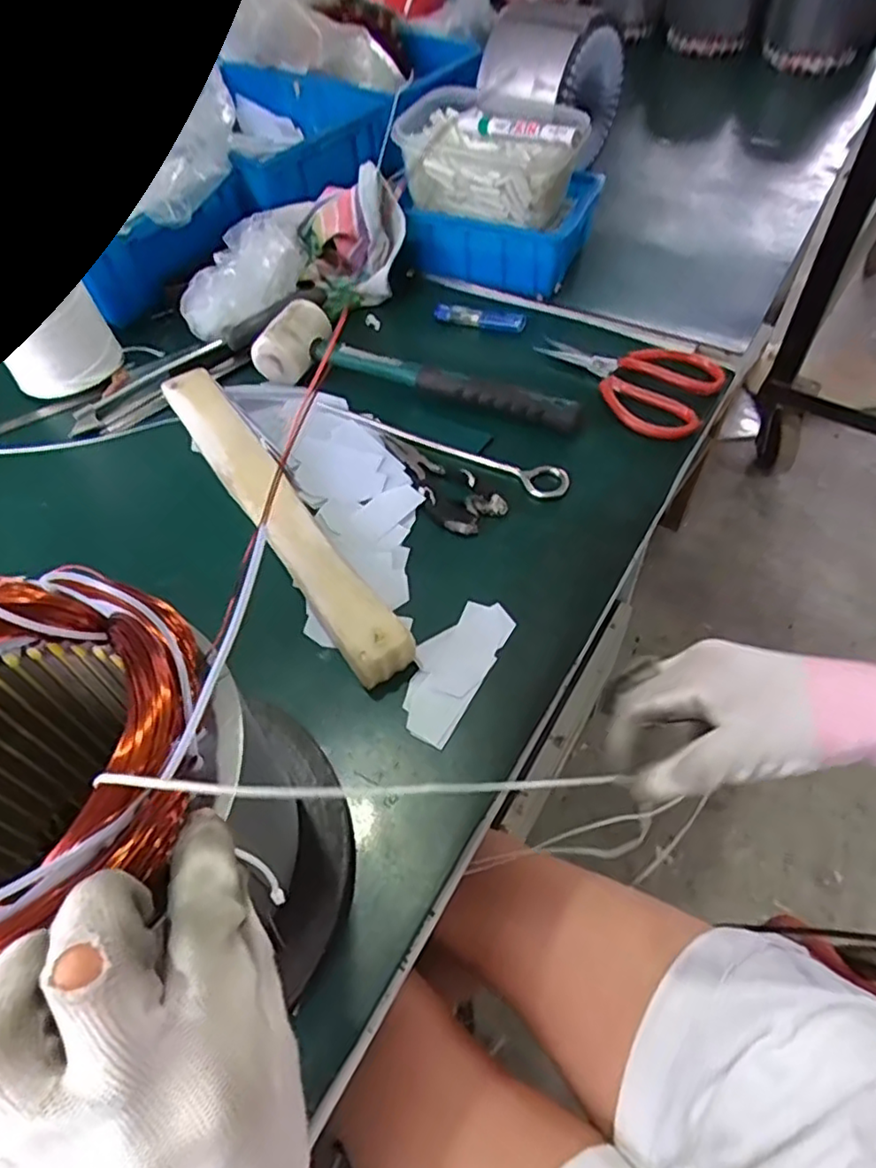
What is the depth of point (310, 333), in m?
0.53
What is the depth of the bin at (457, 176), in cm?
64.9
